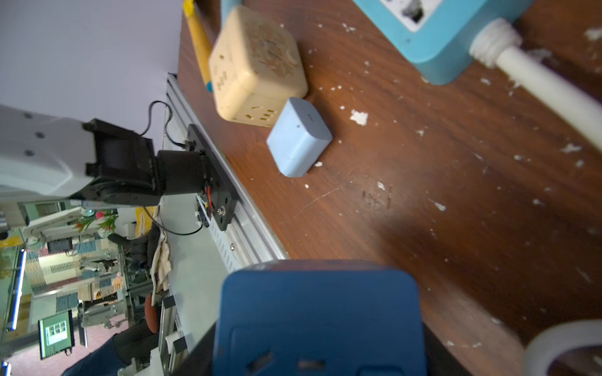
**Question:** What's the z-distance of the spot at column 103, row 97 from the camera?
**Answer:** 485 millimeters

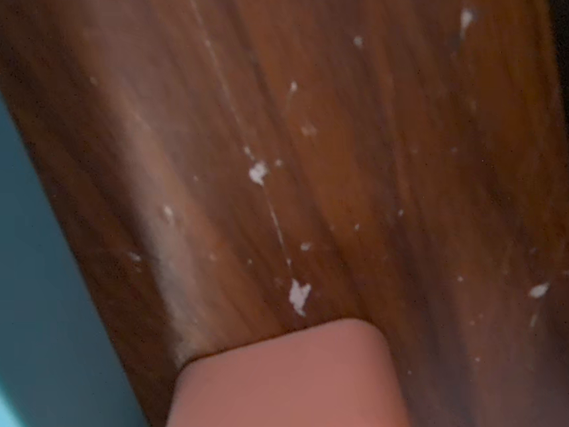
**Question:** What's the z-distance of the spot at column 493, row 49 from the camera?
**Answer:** 75 millimeters

